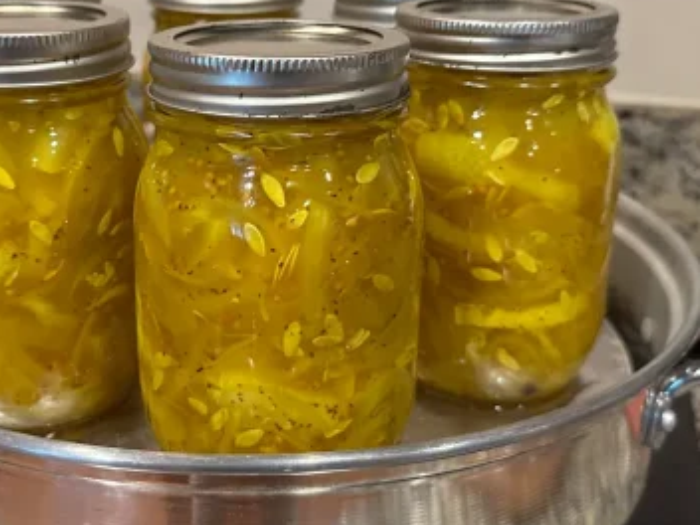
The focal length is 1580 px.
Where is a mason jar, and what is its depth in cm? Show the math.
Location: (279, 239)
Opposite edges: (275, 450), (279, 20)
Span in the image = sqrt((279 - 275)^2 + (450 - 20)^2) = 430 px
Physical span: about 12.2 cm
Depth = focal length * physical span / span in the image = 1580 * 12.2 / 430 = 44.8 cm
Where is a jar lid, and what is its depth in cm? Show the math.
Location: (279, 68)
Opposite edges: (150, 68), (404, 68)
Span in the image = 404 - 150 = 254 px
Physical span: about 6.9 cm
Depth = focal length * physical span / span in the image = 1580 * 6.9 / 254 = 42.9 cm
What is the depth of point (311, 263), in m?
0.440
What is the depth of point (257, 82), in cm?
42.3
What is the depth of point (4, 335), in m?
0.490
